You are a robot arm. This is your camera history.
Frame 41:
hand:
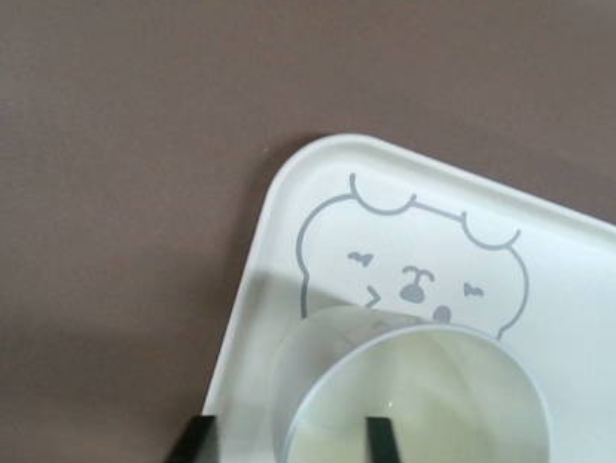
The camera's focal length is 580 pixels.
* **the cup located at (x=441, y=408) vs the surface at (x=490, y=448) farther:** cup located at (x=441, y=408)
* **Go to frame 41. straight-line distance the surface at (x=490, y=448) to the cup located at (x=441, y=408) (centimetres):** 2.9
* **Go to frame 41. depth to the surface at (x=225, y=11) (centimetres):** 21.3
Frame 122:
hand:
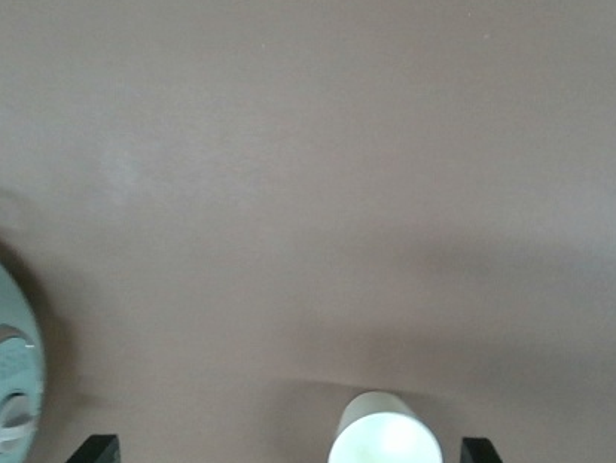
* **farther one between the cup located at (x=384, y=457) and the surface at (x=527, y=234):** surface at (x=527, y=234)
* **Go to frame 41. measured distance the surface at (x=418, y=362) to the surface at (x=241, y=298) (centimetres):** 6.9
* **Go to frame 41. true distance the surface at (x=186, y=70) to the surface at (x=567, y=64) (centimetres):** 15.8
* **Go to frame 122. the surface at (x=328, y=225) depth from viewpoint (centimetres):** 46.5
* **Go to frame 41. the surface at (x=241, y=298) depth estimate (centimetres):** 21.2
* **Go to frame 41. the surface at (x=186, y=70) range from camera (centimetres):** 21.1
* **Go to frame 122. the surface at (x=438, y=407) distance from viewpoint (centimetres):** 46.8
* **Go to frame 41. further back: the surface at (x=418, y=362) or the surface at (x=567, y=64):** surface at (x=567, y=64)
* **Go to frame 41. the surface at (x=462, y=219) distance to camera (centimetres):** 23.1
